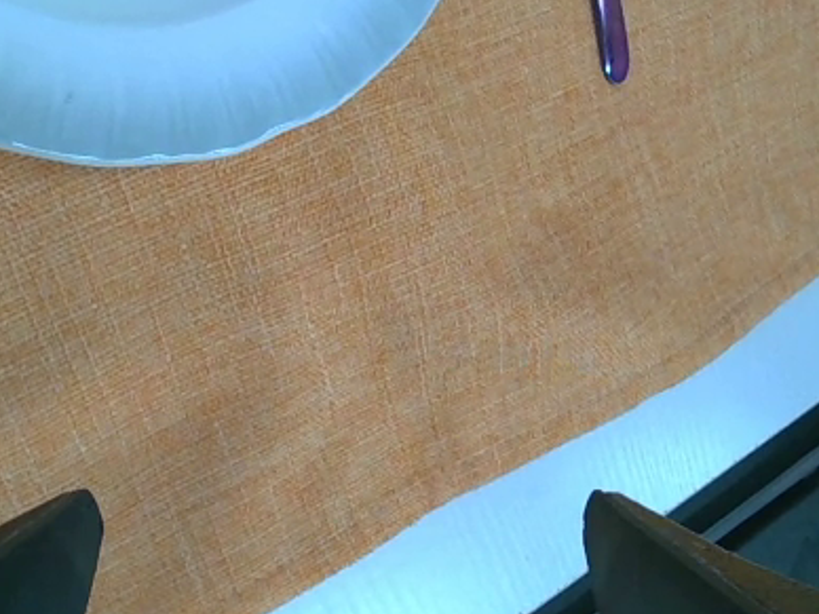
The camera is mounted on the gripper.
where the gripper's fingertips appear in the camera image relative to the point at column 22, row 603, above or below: Above
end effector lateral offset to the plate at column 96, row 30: Left by 2 inches
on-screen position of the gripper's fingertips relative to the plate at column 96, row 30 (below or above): Below
